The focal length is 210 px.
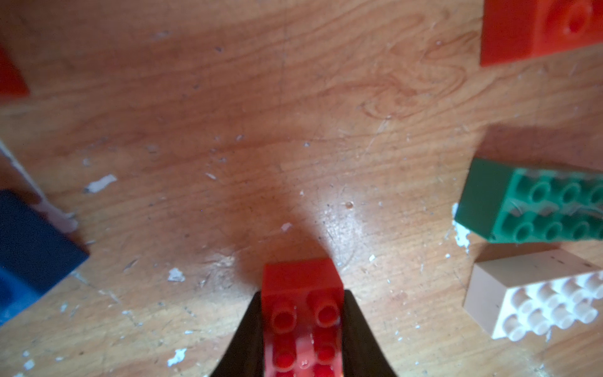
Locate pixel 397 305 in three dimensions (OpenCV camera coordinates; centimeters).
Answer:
(5.2, 6.4, 11.9)

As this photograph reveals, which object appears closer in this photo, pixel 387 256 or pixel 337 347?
pixel 337 347

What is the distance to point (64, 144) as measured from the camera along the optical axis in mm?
68

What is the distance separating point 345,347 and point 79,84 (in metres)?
0.121

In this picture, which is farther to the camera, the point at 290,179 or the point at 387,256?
the point at 387,256

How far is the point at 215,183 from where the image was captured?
8.0cm

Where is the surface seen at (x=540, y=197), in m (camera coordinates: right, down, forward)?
(0.094, 0.005, 0.084)

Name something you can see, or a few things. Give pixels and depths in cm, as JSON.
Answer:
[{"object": "small red brick", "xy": [302, 275], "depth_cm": 8.8}]

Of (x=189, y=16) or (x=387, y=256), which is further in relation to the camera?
(x=387, y=256)

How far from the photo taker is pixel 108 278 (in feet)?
0.274

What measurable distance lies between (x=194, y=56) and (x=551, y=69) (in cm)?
14.7

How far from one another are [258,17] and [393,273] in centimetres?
12.0

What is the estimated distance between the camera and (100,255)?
3.16 inches

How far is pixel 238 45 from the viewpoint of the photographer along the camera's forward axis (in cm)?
6.9

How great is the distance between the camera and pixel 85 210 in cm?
7.4

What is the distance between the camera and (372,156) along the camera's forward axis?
0.089m

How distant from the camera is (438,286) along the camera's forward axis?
4.75 inches

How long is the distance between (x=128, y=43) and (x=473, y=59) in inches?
4.84
